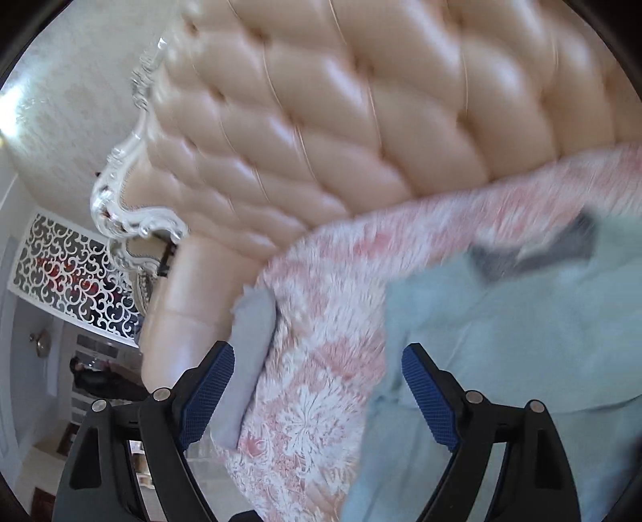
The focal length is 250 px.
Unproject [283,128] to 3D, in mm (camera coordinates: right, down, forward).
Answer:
(-51, -223, 319)

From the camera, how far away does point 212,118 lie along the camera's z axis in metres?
0.326

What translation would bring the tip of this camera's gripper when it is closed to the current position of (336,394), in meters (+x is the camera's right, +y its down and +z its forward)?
(0.024, 0.113, 0.160)

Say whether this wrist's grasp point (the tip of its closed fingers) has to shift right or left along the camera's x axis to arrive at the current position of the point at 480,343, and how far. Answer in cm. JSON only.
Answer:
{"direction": "right", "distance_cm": 15.1}

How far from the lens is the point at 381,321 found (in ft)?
0.969

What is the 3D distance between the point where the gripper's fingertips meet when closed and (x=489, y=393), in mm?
168

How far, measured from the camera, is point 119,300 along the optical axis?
1827 mm

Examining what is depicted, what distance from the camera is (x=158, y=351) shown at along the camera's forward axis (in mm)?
536

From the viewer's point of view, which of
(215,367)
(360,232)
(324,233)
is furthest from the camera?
(324,233)

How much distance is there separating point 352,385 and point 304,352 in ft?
0.362

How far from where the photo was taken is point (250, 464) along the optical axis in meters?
0.320

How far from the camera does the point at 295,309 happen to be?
1.434ft

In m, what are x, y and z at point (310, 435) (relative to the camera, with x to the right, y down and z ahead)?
(-0.009, 0.212, 0.283)

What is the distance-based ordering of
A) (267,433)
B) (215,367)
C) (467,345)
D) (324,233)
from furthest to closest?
(324,233) > (267,433) > (467,345) > (215,367)

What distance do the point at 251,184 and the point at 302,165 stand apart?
125 mm

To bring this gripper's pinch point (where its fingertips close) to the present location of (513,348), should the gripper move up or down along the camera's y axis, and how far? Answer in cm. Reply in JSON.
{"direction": "down", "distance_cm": 2.6}

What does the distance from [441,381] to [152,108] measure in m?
0.654

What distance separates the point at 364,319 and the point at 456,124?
11.22 inches

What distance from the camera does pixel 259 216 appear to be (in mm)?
536

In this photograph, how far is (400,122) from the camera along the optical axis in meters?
0.256

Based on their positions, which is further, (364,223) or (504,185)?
(364,223)

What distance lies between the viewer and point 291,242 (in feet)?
1.932

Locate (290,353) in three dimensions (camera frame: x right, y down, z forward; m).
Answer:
(-0.043, 0.125, 0.392)

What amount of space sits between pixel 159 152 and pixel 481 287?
0.650 metres

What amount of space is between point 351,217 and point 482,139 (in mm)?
280

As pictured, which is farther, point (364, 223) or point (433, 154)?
point (364, 223)

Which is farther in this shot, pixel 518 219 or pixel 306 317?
pixel 306 317
